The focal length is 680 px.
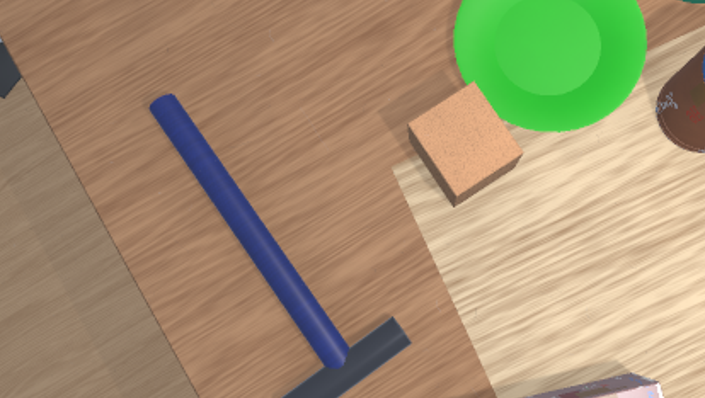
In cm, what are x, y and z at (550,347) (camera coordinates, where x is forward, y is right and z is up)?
(54.5, 16.3, -12.3)

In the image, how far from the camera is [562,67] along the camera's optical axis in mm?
575

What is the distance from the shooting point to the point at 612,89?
21.98 inches

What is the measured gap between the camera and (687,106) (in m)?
0.497

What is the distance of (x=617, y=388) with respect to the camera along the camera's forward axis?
18.92 inches

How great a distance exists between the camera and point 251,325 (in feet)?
1.892

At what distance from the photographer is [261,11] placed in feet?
2.031

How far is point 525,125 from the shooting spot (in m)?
0.559

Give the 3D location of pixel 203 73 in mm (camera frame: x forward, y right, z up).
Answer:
(616, -130, 110)

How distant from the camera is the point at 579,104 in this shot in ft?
1.843

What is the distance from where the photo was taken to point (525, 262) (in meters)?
0.558
